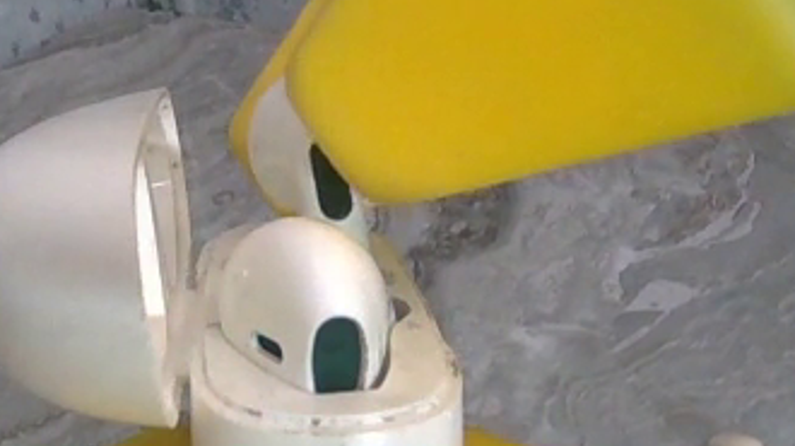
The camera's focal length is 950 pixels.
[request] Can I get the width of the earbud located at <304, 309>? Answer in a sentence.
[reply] The real width of the earbud located at <304, 309> is roughly 1.2 cm.
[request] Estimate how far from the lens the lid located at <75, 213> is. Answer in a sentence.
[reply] The lid located at <75, 213> is at a depth of 6.6 cm.
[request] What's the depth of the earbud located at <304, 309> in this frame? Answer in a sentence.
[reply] The estimated depth of the earbud located at <304, 309> from the camera is 6.5 cm.
